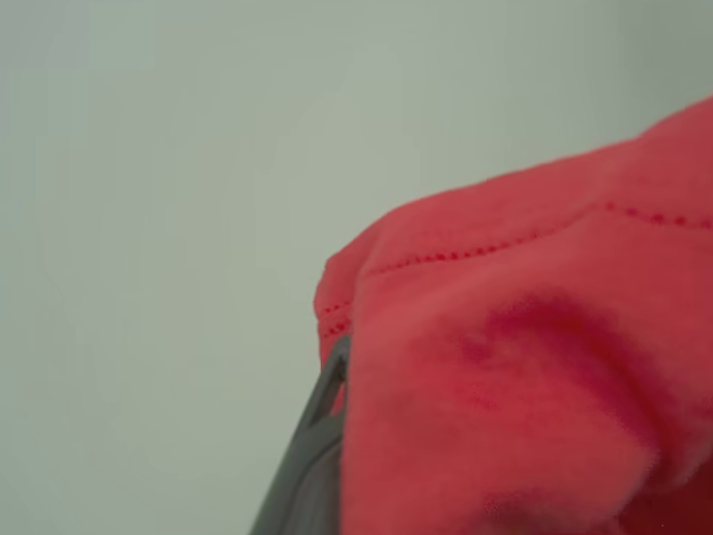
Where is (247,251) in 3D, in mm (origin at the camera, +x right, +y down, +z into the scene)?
(-105, -14, 498)

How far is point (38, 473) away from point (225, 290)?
0.231 metres

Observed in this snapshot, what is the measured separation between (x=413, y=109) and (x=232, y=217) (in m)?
0.228

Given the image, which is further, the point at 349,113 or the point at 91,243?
the point at 349,113

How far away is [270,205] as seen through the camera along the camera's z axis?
0.498 m

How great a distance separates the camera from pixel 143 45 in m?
0.443

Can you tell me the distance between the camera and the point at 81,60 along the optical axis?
1.390ft

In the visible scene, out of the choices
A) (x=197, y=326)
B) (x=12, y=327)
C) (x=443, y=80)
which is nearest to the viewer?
(x=12, y=327)

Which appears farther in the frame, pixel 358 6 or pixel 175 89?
pixel 358 6

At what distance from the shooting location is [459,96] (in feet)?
1.936

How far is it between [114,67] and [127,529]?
16.62 inches

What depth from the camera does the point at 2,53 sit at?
0.400m

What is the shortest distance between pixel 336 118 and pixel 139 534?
1.492ft

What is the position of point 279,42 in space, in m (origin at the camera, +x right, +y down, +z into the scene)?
(-0.071, -0.209, 0.492)

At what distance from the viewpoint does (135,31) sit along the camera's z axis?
17.28 inches

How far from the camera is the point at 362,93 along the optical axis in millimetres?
532

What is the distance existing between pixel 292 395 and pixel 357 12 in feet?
1.302

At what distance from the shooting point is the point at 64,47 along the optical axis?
41.9 centimetres

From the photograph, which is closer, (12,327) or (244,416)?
(12,327)

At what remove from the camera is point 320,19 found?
50.9cm

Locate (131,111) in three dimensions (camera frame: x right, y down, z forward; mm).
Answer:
(-190, -132, 442)

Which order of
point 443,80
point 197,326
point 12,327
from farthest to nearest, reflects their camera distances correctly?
point 443,80 → point 197,326 → point 12,327

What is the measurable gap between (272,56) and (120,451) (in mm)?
397
